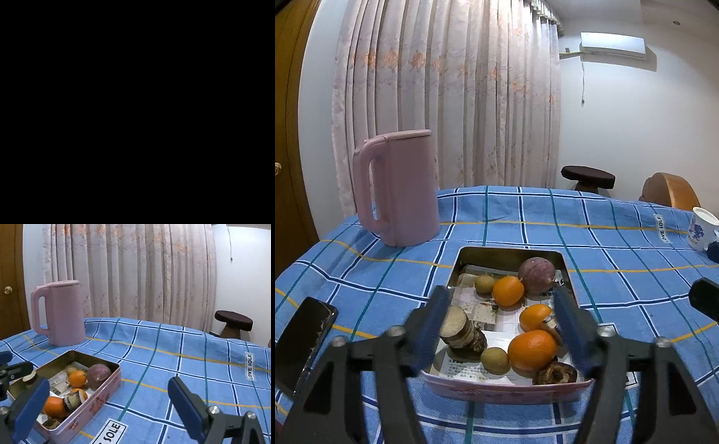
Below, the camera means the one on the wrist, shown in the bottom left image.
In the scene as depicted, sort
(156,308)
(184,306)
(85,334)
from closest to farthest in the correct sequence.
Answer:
1. (85,334)
2. (156,308)
3. (184,306)

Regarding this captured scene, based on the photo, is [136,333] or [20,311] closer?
[136,333]

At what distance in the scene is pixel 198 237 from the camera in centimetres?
173.8

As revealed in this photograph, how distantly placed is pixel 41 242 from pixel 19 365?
3.437 ft

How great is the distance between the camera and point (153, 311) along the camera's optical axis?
155.7cm

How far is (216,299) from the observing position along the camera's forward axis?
2.36 meters

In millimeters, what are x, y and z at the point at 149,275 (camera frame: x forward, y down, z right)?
(1450, -578, 154)

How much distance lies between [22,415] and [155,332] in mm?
459

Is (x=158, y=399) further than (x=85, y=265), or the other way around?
(x=85, y=265)

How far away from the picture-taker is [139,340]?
0.49m

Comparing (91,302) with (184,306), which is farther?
(184,306)

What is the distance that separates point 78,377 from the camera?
0.29 metres

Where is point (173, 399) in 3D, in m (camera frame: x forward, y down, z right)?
(0.106, 0.049, 0.030)

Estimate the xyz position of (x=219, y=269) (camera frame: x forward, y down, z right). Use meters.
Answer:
(2.162, -1.073, 1.493)

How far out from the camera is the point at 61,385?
0.29m

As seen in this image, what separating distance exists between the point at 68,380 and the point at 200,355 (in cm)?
36.5

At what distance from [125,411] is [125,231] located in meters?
1.39

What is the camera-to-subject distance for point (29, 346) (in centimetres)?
43.6

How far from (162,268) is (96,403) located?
149.3 centimetres

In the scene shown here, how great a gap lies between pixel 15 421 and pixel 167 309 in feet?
5.52

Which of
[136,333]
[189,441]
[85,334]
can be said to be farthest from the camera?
[85,334]

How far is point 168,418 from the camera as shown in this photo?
237mm

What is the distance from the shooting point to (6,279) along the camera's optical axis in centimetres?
74.2
